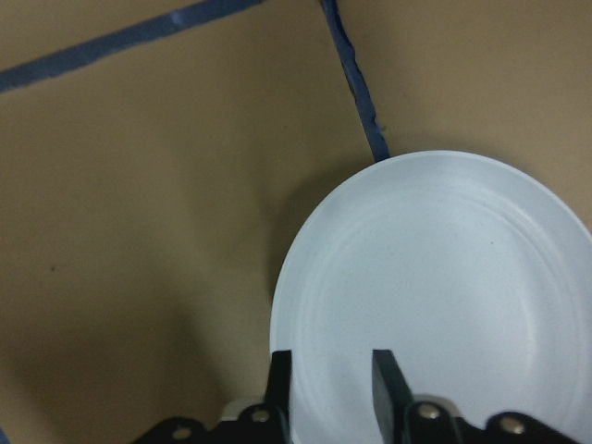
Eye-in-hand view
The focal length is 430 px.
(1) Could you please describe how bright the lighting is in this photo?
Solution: Fairly dim, with soft shadows
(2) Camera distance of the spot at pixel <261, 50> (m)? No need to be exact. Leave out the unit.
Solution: 0.24
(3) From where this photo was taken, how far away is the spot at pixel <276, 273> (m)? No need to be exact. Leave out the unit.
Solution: 0.25
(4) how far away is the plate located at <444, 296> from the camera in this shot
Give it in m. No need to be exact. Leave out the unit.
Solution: 0.27
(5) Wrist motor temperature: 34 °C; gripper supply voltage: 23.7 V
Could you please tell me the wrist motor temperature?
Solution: The wrist motor temperature is 34 °C.
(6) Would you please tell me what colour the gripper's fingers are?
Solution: Black
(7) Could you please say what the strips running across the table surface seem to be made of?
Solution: Tape
